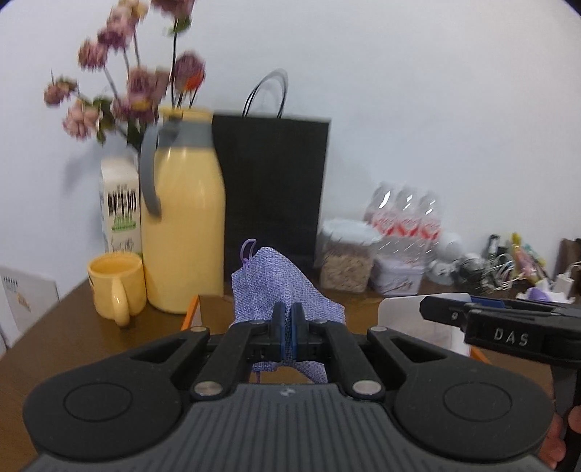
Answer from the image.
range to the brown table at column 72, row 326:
30.3 cm
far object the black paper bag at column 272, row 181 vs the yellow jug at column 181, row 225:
the black paper bag
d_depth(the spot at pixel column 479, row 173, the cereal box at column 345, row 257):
8.5 cm
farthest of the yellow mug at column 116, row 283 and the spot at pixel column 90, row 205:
the spot at pixel column 90, row 205
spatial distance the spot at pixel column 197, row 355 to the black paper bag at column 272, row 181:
44.2 cm
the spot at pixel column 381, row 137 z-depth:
57.7 cm
